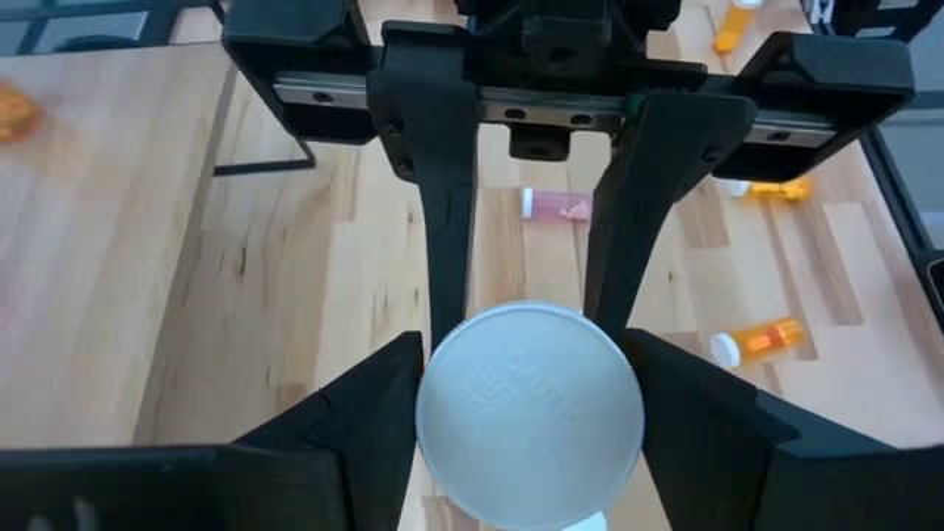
With the white cap at pixel <528, 400> as the reference, is the orange bottle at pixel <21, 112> down or up on screen?
up
To reach the orange bottle, does the white cap at pixel <528, 400> need to go left or right, judging by the image?
left
To be at the orange bottle, must the white cap at pixel <528, 400> go farther from the camera or closer to it?
farther
